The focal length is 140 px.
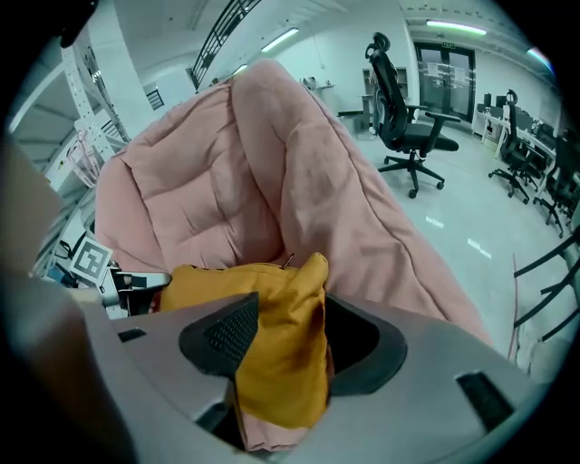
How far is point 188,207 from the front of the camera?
307 mm

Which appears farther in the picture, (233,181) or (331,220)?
(233,181)

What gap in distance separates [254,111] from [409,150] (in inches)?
45.93

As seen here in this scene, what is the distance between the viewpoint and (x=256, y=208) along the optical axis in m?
0.300

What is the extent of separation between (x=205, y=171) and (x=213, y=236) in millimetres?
174

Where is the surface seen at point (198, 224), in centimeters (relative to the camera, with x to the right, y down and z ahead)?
(-24.7, -1.4, 32.3)

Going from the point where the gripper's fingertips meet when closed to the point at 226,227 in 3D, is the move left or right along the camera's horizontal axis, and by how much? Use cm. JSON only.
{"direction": "left", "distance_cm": 15.7}

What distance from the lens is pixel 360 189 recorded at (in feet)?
0.425

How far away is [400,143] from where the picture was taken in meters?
0.711

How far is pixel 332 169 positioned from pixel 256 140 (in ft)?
0.604

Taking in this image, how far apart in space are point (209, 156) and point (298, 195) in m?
0.279

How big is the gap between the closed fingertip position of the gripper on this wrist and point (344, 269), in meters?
0.060

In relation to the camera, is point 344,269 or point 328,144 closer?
point 344,269

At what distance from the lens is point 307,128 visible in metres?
0.155

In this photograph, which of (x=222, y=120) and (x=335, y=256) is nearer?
(x=335, y=256)

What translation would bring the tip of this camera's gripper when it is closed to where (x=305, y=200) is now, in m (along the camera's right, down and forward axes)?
(0.025, -0.088, 0.054)

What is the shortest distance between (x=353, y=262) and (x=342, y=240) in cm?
2.3

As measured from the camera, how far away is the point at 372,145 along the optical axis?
1621 millimetres

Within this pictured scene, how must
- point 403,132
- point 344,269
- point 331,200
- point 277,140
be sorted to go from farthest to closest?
point 403,132 → point 277,140 → point 331,200 → point 344,269

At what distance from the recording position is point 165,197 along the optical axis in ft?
0.966

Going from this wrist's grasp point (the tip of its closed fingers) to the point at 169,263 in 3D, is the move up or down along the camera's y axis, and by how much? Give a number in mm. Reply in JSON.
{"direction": "down", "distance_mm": 41}

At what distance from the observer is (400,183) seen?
3.156 ft

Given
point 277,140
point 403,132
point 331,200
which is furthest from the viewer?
point 403,132

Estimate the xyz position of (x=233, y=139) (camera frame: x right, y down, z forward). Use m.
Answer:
(-0.139, -0.221, 0.283)

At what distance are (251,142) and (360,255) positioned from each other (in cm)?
28.7

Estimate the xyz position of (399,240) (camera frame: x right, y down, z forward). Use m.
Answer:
(0.099, 0.010, 0.105)

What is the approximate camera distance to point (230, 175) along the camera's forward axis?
11.45 inches
